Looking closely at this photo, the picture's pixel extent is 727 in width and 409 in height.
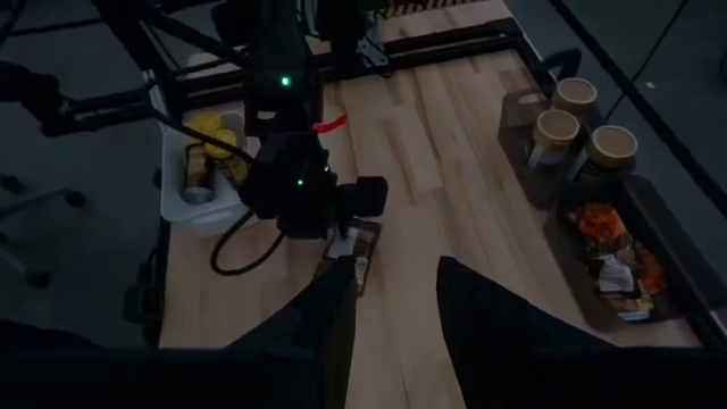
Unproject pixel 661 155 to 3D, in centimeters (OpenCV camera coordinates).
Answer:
(131.1, -23.2, 162.7)

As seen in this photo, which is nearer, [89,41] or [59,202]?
[59,202]

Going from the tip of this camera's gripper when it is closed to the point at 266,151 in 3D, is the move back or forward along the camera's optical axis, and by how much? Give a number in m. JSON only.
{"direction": "forward", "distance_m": 0.260}

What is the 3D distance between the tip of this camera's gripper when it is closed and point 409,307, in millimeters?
441

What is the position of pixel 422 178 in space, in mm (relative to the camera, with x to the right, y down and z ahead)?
(96, -49, 641)

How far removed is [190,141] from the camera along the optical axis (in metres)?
0.66

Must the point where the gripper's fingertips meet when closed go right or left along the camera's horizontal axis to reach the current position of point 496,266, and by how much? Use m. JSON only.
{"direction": "right", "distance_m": 0.184}

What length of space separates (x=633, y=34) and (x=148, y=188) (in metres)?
2.70

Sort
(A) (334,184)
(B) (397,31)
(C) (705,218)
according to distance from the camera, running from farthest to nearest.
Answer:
(C) (705,218), (B) (397,31), (A) (334,184)

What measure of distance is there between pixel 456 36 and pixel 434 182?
1.266 ft

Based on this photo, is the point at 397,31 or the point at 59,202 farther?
the point at 59,202

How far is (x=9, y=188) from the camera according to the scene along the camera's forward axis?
69.72 inches

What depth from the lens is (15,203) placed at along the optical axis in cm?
168.1

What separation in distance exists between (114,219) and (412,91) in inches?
62.13

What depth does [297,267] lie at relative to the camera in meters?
0.57

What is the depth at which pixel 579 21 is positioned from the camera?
2.15 m

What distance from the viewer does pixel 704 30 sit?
201.9 cm

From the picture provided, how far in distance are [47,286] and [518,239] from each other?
186.1 centimetres

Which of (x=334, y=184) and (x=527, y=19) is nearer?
(x=334, y=184)

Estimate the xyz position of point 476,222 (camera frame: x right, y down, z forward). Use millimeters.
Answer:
(176, 23, 590)

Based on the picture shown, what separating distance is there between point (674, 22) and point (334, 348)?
2843mm

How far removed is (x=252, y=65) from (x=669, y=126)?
2.03 metres

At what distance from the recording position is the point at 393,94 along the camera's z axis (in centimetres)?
75.3

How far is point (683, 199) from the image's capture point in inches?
59.30

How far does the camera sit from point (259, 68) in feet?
1.25

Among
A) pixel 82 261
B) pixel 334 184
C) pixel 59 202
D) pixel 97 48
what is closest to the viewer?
pixel 334 184

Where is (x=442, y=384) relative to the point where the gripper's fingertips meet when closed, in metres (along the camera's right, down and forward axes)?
(0.088, 0.209, 0.365)
